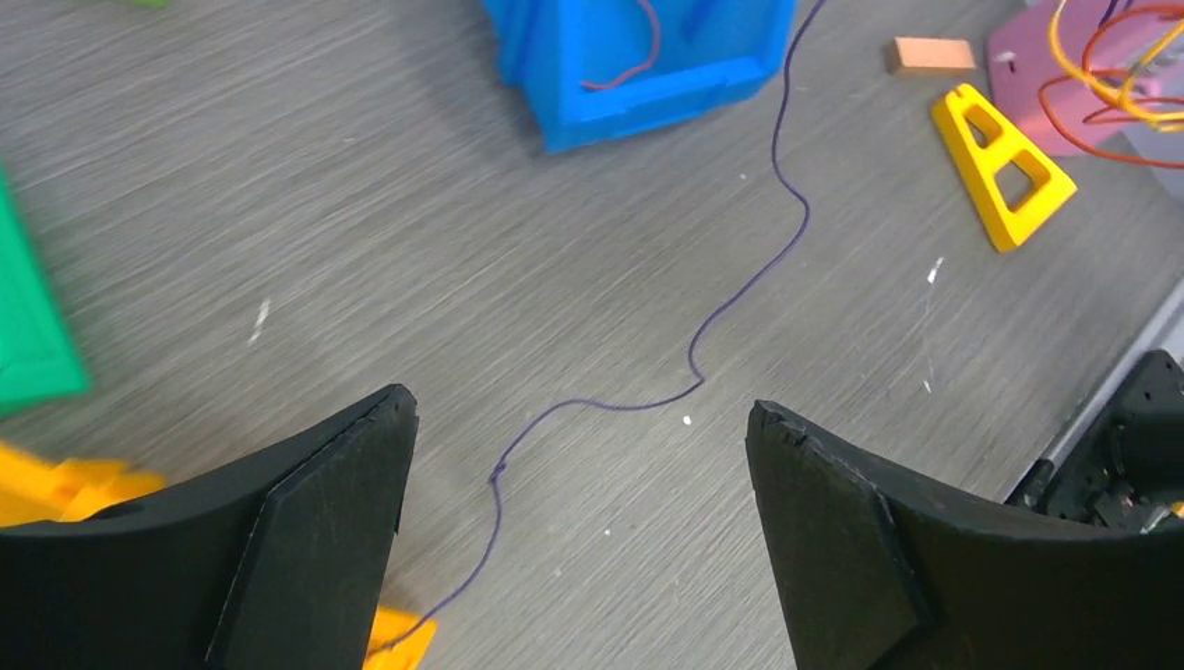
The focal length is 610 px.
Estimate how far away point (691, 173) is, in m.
0.40
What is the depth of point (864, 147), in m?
0.45
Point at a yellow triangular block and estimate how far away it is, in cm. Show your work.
Position in the image: (964, 112)
Endpoints: (933, 107), (1042, 222)
Size in the image = sqrt((1042 - 933)^2 + (222 - 107)^2) = 158 px
Actual size: about 12.3 cm
Distance = focal length * actual size / size in the image = 610 * 12.3 / 158 = 47.5 cm
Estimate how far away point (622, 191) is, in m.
0.38
